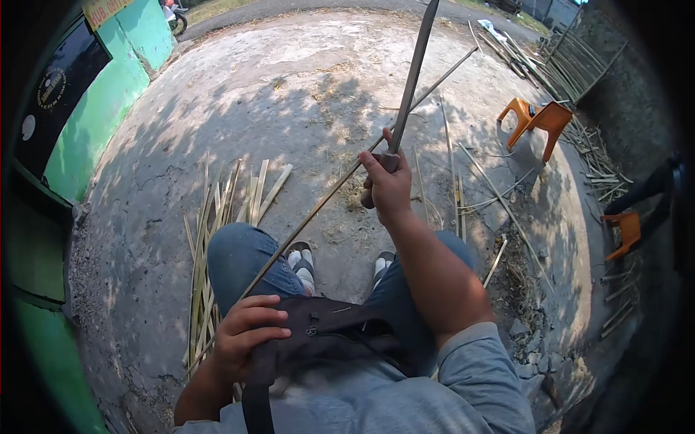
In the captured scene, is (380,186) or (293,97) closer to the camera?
(380,186)

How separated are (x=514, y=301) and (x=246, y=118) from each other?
5.184ft

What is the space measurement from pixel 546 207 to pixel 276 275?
1305mm

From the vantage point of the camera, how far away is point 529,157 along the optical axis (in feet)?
3.19

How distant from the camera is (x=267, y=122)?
3.271 feet

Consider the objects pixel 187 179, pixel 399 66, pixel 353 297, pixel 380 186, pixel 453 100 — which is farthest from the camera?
pixel 399 66

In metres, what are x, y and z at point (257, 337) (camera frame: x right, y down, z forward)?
(-0.098, 0.125, 0.201)

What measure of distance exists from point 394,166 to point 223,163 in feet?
2.77

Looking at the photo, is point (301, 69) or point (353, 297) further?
point (301, 69)

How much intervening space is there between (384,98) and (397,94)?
8.6cm

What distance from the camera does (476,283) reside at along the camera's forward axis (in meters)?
0.29

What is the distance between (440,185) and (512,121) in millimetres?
822

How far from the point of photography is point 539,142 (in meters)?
0.96

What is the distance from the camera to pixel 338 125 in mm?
980

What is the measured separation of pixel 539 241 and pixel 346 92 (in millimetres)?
1299

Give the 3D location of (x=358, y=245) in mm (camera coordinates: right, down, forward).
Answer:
(36, 87, 801)

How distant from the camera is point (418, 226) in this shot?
32.7 cm

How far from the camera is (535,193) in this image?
34.15 inches

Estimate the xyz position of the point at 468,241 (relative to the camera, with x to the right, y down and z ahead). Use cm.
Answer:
(49.0, 8.4, 81.7)

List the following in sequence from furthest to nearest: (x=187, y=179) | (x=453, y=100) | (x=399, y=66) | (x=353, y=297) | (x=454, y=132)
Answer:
(x=399, y=66) → (x=453, y=100) → (x=454, y=132) → (x=187, y=179) → (x=353, y=297)

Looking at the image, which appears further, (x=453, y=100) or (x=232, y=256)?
(x=453, y=100)

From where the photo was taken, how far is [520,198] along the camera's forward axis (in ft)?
2.89

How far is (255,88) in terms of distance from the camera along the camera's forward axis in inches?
43.06
